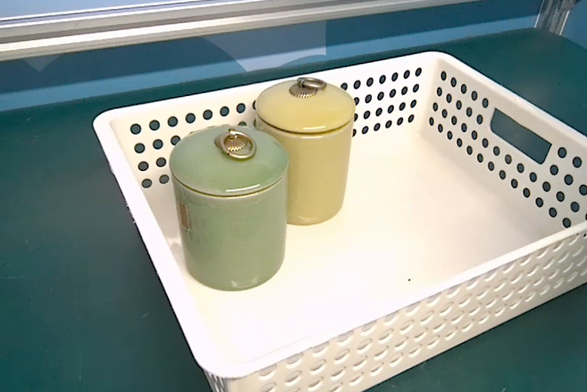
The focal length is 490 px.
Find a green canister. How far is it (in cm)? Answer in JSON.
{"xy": [229, 164], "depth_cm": 30.8}
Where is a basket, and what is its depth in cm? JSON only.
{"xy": [489, 214], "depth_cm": 42.1}
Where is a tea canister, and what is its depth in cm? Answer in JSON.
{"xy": [303, 109], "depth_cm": 35.8}
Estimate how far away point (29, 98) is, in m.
0.53
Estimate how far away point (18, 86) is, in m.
0.52
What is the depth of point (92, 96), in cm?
55.1
